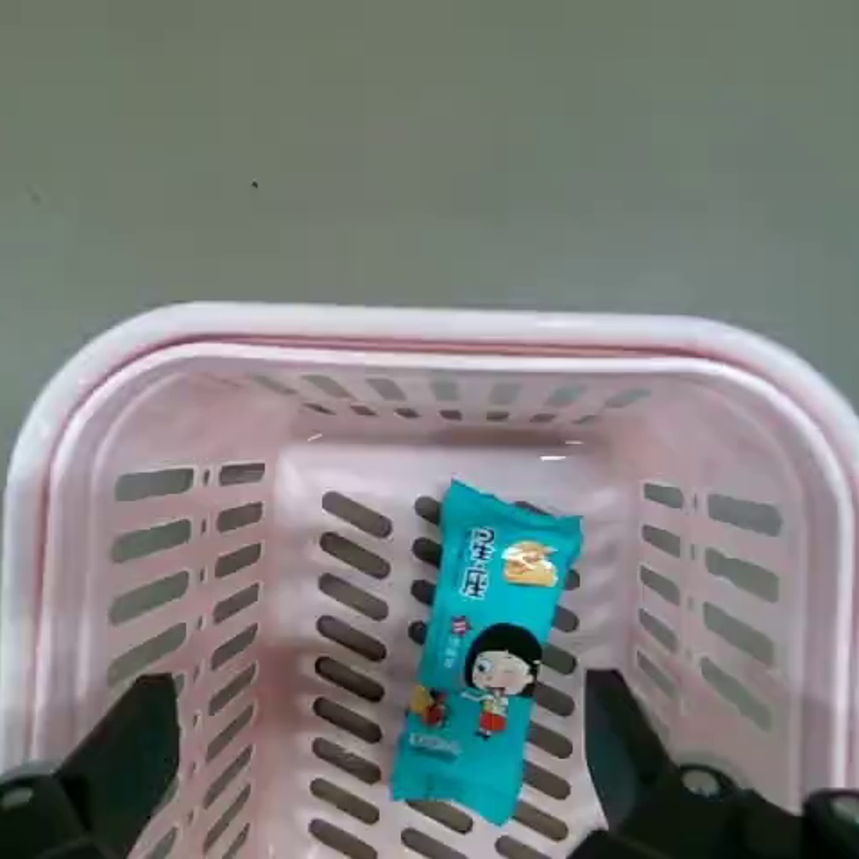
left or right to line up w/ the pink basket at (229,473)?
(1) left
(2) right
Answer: 1
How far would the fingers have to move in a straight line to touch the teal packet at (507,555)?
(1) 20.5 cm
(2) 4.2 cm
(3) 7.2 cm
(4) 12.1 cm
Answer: 4
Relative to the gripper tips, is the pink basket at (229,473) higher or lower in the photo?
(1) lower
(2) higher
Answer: 2
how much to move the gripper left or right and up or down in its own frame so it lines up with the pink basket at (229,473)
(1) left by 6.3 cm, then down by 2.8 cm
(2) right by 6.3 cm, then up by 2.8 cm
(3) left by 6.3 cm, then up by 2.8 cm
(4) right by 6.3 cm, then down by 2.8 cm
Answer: 3
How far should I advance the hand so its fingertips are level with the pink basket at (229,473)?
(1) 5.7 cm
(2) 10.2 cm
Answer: 2
